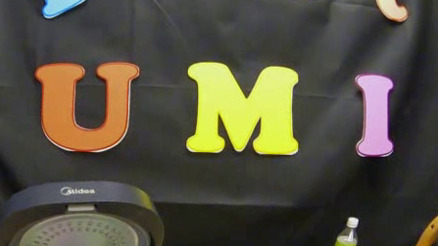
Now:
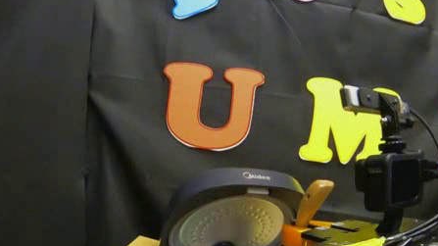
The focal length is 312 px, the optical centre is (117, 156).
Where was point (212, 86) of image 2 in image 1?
[85, 85]
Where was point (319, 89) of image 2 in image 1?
[203, 75]
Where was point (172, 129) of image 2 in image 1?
[49, 135]
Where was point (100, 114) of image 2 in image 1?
out of view
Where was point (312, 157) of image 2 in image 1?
[201, 148]
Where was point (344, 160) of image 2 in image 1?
[239, 147]
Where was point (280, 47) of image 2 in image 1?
[156, 35]
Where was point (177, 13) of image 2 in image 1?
[47, 12]
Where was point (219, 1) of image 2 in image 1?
out of view
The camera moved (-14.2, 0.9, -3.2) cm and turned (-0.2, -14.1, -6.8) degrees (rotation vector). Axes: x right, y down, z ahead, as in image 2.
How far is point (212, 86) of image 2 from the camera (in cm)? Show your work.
In image 1: (85, 85)
Lens distortion: too large to triangulate
Depth ≈ 92.2 cm
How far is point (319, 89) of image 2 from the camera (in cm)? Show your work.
In image 1: (203, 75)
Lens distortion: too large to triangulate
Depth ≈ 77.9 cm
